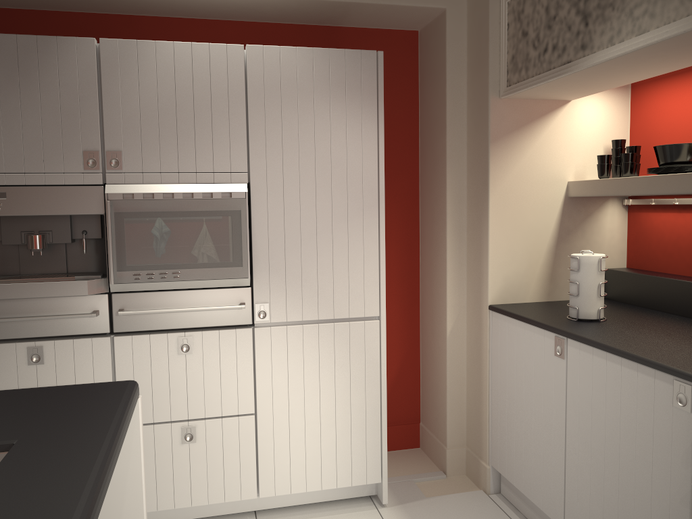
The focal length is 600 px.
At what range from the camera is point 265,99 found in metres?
2.74

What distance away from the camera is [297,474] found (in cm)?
292

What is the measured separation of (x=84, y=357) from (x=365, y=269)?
1338 mm

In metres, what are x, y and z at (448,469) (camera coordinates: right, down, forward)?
(0.58, 1.22, 3.42)

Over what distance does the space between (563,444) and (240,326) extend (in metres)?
1.53

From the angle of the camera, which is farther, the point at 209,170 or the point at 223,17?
the point at 223,17

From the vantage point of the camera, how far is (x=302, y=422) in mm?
2905

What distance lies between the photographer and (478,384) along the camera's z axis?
129 inches

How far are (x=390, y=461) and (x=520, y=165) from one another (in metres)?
1.91

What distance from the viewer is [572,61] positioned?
247 centimetres

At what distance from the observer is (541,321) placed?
2.66m

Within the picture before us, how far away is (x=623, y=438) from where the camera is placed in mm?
2149

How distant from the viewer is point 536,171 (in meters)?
3.13

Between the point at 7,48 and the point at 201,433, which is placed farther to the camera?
the point at 201,433

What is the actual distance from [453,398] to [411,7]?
2169 millimetres

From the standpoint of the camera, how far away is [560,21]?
8.33 feet

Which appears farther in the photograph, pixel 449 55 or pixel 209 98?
pixel 449 55

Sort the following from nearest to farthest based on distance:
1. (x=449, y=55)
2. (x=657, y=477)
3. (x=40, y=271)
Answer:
(x=657, y=477), (x=40, y=271), (x=449, y=55)

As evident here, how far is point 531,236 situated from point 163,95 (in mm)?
1947

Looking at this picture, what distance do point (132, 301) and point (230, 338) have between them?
1.54 feet

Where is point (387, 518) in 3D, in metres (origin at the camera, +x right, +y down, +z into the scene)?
(0.20, 1.29, 2.95)

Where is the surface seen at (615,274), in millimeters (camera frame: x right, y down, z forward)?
(1431, 99, 3177)

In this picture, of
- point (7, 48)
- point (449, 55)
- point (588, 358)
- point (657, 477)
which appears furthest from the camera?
point (449, 55)
